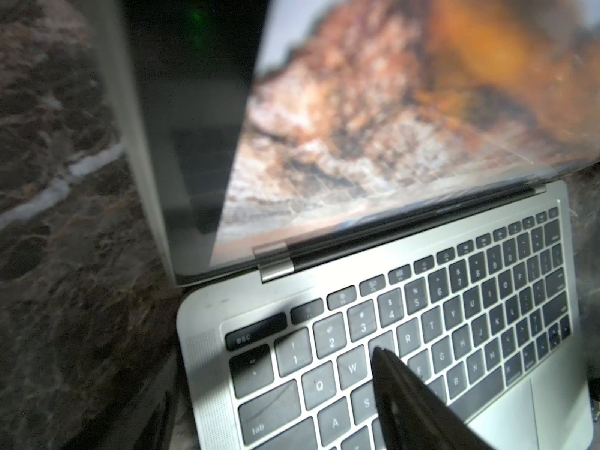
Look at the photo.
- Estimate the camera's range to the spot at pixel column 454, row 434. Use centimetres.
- 6.5 cm
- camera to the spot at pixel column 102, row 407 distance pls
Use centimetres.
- 8.3 cm
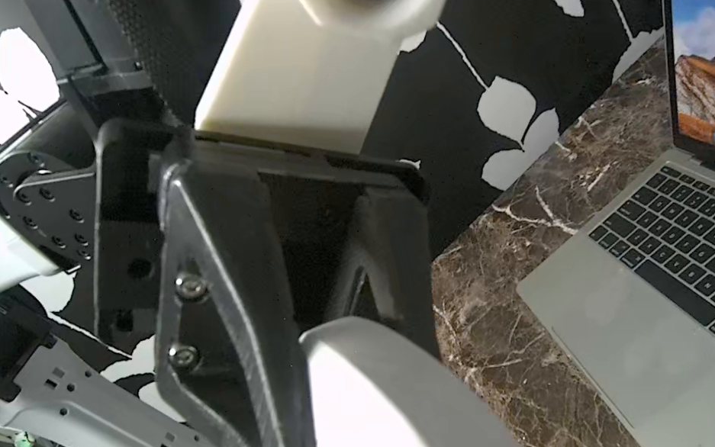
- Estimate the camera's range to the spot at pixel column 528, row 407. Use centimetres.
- 45.8 cm
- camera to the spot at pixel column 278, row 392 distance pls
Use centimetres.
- 9.2 cm
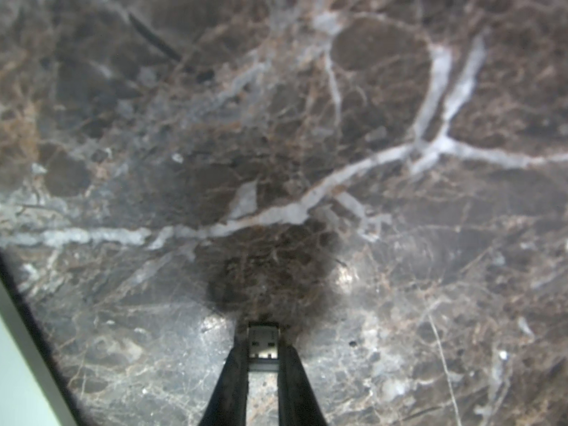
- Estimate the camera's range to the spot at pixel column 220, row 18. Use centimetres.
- 6.4 cm
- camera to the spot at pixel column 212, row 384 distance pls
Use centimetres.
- 9.8 cm
